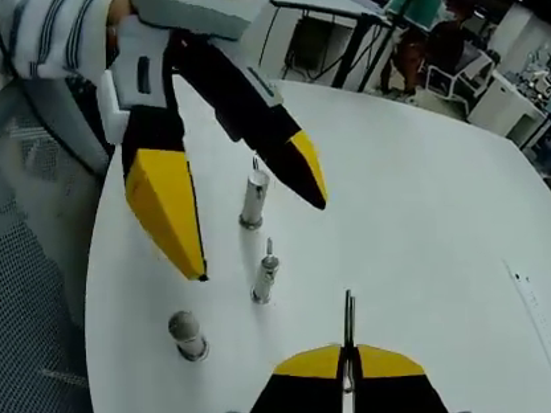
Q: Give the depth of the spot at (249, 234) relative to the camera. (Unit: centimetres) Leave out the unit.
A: 28.9
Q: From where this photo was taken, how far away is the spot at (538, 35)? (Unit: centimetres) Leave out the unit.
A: 274.9
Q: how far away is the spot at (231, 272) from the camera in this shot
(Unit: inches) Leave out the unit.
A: 10.2
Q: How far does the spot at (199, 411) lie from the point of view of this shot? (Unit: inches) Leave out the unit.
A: 6.8
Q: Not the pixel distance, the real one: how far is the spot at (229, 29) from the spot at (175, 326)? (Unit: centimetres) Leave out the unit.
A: 18.2
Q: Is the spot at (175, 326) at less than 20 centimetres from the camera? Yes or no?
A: yes
